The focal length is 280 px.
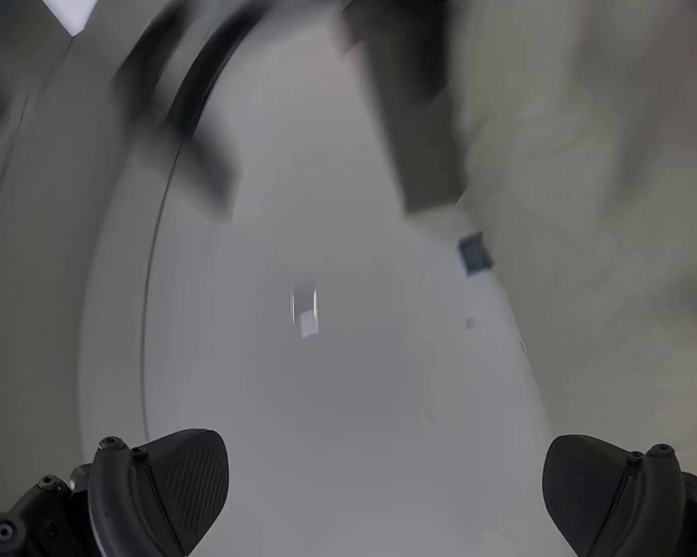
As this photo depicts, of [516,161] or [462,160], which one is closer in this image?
[516,161]

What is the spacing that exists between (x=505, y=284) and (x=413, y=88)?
73.3 centimetres

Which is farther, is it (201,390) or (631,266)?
(201,390)

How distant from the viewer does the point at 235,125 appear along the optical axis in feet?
8.976

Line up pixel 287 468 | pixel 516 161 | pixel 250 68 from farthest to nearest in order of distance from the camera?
pixel 250 68
pixel 287 468
pixel 516 161

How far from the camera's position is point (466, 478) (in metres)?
0.889

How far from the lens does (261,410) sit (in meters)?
1.394

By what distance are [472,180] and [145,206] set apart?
319.1 cm

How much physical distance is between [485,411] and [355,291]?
83.7cm

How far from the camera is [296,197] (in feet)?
6.071

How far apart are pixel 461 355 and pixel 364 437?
1.872 ft

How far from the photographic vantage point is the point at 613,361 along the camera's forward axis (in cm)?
31.8

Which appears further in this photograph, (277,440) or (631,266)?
(277,440)

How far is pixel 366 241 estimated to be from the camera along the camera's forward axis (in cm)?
150.4

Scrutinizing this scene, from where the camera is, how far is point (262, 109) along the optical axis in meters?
2.624

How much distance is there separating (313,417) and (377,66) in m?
1.427

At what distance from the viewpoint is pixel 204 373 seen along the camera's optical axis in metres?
1.661

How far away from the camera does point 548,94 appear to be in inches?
11.58

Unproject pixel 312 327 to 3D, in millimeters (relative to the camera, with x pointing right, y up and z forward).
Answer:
(-189, -251, 1447)

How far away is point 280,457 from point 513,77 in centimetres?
169.5

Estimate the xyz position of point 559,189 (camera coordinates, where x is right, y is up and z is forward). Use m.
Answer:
(0.348, 0.159, 0.371)

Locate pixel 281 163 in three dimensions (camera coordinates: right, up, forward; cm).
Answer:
(-54.0, 89.6, 207.5)

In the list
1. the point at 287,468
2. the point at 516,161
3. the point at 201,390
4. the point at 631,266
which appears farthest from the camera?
the point at 201,390
